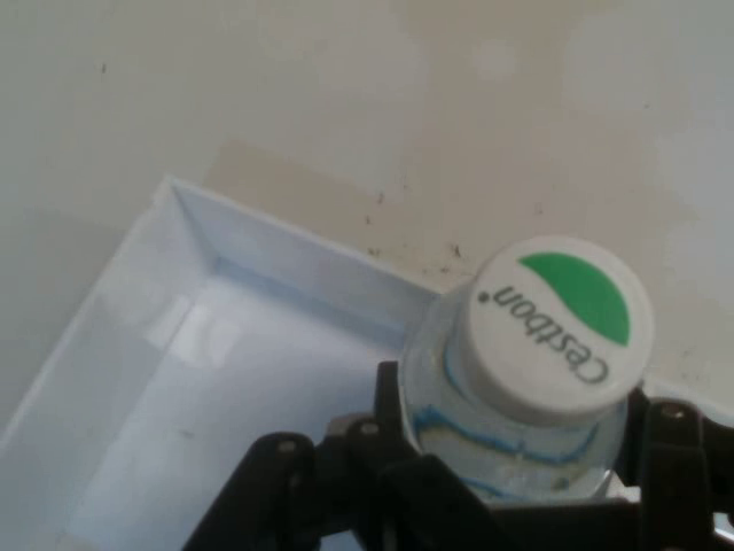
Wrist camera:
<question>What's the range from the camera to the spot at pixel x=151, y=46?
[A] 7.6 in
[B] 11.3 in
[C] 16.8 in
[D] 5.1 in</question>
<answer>C</answer>
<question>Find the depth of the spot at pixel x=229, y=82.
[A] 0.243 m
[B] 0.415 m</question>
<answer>B</answer>
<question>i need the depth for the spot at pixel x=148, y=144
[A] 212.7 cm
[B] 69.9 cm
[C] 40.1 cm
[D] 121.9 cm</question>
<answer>C</answer>
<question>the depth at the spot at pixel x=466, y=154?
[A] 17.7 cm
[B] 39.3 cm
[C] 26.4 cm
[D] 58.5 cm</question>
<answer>B</answer>
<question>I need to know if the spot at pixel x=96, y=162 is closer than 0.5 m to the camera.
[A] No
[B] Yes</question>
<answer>B</answer>
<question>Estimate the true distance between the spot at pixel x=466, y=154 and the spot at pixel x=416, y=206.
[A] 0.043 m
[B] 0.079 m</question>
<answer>A</answer>
